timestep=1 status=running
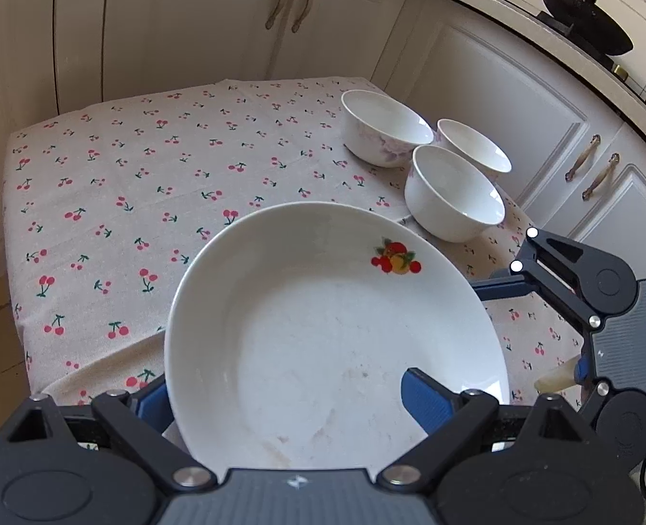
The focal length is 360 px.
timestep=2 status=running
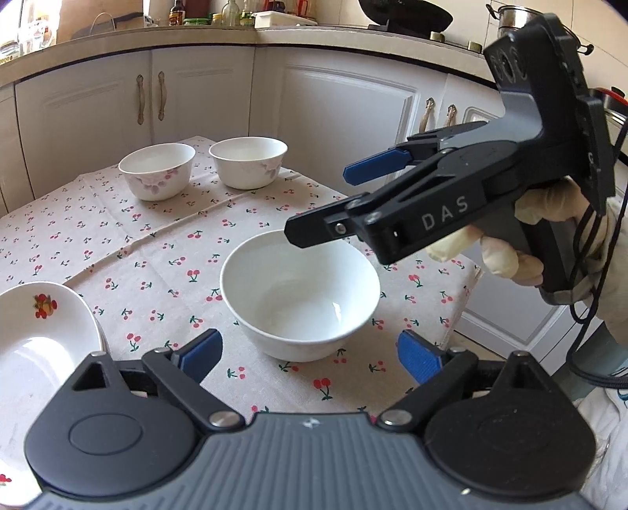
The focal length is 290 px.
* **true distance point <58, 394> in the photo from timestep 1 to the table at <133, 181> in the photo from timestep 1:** 18.5 cm
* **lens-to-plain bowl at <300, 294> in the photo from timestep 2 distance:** 24.5 cm
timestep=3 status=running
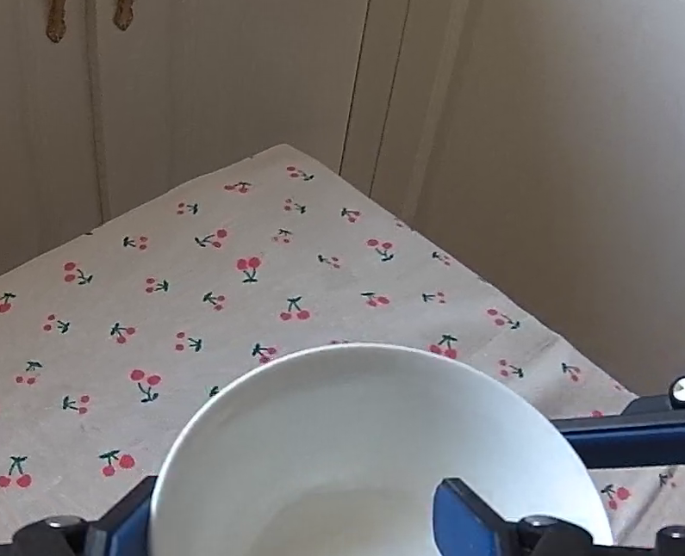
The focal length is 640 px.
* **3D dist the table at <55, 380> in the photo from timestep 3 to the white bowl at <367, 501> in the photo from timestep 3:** 16.6 cm
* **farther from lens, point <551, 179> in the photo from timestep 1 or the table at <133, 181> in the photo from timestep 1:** point <551, 179> in the photo from timestep 1
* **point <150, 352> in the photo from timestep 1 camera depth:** 18.8 cm
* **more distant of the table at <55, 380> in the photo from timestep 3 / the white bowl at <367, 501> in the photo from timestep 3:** the table
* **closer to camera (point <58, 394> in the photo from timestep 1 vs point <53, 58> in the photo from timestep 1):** point <58, 394> in the photo from timestep 1
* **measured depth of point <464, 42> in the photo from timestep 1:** 73.6 cm
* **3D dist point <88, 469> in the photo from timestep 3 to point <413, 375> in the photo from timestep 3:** 14.8 cm
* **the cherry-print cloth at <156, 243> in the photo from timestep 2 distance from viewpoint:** 28.8 cm
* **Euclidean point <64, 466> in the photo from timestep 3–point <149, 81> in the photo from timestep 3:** 45.9 cm
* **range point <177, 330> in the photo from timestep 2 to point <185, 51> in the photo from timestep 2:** 80.2 cm
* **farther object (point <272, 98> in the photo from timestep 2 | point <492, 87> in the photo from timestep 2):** point <272, 98> in the photo from timestep 2
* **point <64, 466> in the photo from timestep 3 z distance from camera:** 23.2 cm
